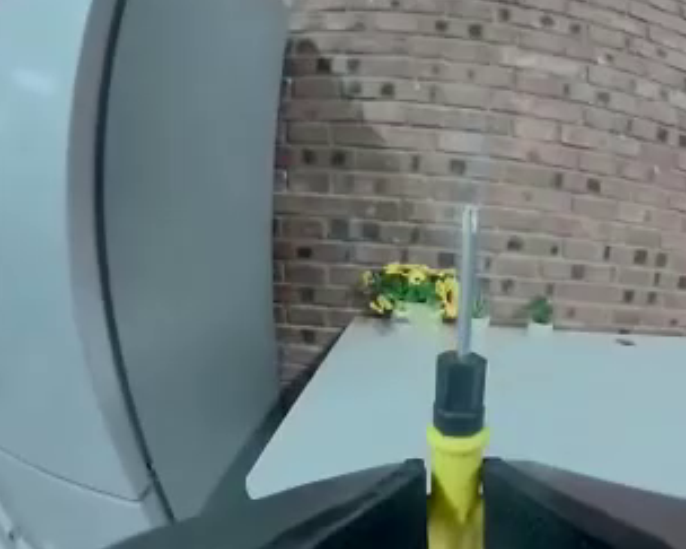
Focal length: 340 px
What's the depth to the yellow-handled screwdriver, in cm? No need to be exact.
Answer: Looks like 9 cm.
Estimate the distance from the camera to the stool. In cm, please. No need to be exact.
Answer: I'd need a view that shows the stool, and this one doesn't.
